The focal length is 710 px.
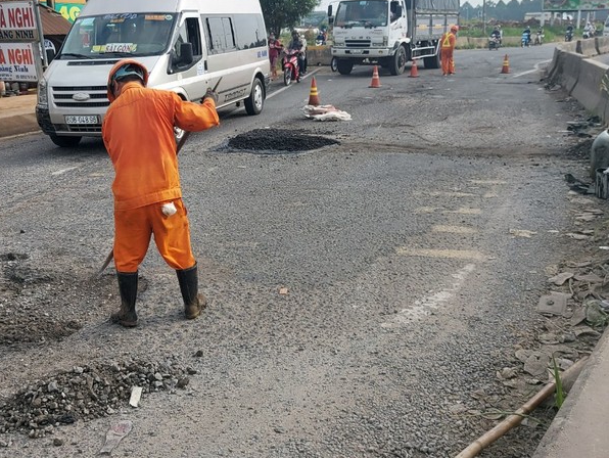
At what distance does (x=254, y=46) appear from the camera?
1456cm

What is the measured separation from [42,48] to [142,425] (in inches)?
496

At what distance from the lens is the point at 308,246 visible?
6018mm

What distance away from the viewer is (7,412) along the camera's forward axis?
3496 mm

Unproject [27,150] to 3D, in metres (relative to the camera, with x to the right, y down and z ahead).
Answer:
(-4.34, -1.22, 10.91)

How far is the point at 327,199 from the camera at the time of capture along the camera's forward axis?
7.54 m

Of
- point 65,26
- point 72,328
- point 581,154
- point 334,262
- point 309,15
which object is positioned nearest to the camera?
point 72,328

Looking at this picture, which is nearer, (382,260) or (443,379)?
(443,379)

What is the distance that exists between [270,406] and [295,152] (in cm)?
684

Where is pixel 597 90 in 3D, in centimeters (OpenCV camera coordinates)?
(538, -255, 1313)

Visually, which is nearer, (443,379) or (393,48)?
(443,379)

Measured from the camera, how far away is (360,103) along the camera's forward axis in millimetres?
15576

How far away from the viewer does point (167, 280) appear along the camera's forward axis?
17.4ft

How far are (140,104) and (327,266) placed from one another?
1982mm

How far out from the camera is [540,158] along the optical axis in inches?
370

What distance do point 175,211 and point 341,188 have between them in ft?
12.6

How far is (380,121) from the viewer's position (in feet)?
42.2

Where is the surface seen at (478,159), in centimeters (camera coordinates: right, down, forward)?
(230, -92, 944)

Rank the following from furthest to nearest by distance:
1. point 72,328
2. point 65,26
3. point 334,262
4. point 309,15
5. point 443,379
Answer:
point 309,15
point 65,26
point 334,262
point 72,328
point 443,379

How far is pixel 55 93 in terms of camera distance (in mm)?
10130

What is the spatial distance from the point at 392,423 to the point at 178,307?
1951mm

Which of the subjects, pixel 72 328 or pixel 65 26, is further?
pixel 65 26

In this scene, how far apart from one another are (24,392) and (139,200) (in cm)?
130
